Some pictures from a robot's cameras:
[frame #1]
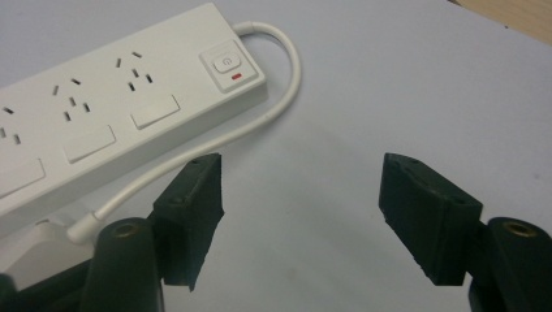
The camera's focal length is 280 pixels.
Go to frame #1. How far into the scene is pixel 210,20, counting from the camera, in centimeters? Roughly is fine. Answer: 21 cm
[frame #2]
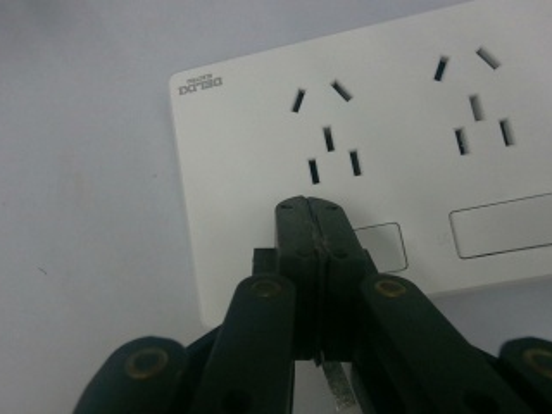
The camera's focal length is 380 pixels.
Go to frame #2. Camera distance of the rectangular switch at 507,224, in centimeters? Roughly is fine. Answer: 11 cm
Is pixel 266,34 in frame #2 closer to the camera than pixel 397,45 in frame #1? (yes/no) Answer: Yes
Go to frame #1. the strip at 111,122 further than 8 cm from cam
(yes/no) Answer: Yes
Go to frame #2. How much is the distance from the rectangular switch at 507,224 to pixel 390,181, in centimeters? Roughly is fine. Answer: 3 cm
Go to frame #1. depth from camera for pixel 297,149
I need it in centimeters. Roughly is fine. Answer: 20 cm
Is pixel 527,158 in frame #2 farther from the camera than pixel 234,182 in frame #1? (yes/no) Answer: No
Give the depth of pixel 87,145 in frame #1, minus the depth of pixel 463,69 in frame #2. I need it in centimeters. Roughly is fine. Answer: 6 cm
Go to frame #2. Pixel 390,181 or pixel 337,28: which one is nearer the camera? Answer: Pixel 390,181
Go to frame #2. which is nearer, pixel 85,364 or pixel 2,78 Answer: Pixel 85,364
